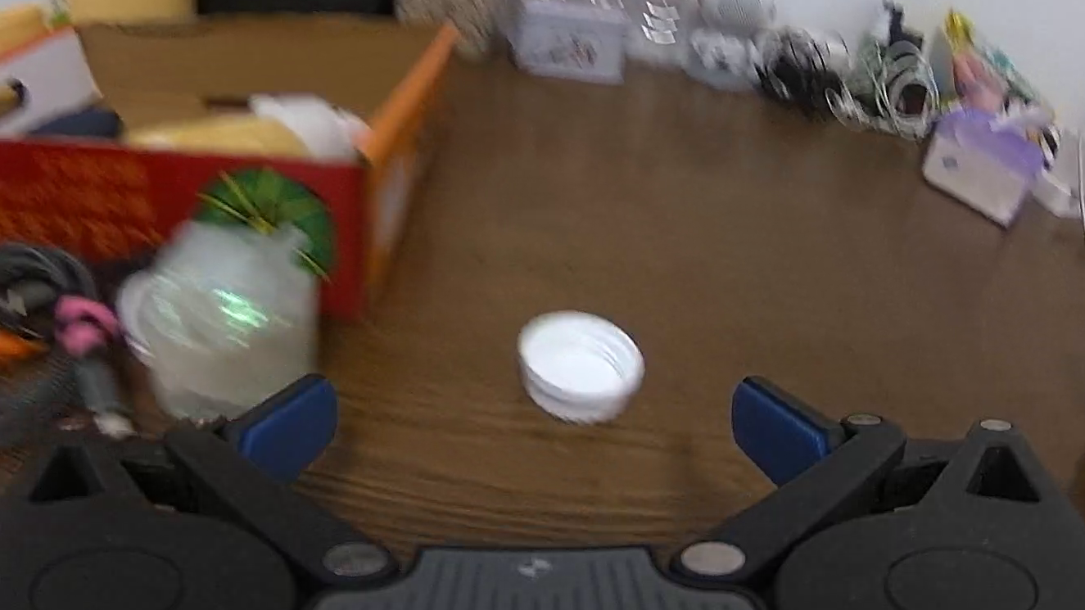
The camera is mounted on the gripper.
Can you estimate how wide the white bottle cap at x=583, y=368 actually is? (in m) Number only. 0.042
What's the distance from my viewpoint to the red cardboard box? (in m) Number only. 0.194
